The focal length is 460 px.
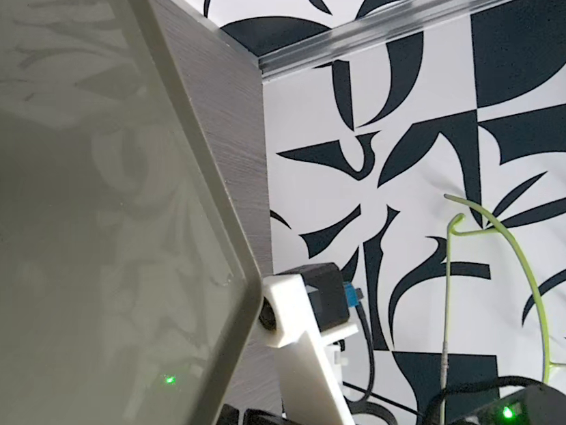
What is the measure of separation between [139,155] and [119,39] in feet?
0.121

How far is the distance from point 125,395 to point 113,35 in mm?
114

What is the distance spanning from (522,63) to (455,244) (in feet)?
0.797

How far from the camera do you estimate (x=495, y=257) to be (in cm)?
74.7

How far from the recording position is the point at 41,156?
0.388 feet

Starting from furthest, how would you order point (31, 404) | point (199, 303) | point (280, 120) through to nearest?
point (280, 120) > point (199, 303) > point (31, 404)

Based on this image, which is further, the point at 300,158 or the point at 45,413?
the point at 300,158

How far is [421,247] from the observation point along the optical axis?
30.89 inches

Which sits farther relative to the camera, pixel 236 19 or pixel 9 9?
pixel 236 19

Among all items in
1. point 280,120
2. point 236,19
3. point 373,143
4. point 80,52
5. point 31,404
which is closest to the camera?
point 31,404

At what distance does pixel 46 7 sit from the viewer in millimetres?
125

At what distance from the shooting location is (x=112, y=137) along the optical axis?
0.146 metres

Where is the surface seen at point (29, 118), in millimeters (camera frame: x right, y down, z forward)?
(-69, -25, 115)

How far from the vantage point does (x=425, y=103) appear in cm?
80.4

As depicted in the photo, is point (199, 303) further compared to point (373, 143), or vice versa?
point (373, 143)

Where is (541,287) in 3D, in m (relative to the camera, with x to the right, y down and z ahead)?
(0.330, 0.101, 0.726)

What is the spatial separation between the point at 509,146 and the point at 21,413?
759mm

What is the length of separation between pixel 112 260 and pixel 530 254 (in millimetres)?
703

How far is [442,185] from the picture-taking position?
0.783 metres

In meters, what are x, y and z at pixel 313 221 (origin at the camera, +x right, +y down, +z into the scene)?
(0.044, 0.018, 0.853)

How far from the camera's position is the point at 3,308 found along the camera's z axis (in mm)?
101

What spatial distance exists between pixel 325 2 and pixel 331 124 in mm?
180

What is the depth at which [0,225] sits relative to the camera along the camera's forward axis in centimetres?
10.3
